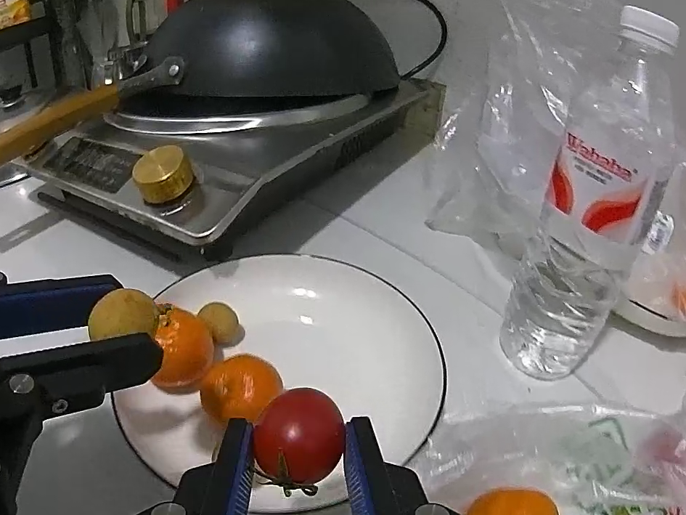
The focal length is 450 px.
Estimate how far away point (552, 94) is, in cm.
22.0
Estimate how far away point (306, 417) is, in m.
0.113
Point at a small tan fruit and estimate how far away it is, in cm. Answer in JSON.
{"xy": [224, 319], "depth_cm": 25.8}
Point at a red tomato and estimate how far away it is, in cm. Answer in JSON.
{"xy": [299, 434], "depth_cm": 11.1}
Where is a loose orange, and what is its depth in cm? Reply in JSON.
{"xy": [513, 513], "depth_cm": 15.4}
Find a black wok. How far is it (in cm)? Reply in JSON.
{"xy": [268, 49], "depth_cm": 35.9}
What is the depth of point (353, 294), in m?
0.282
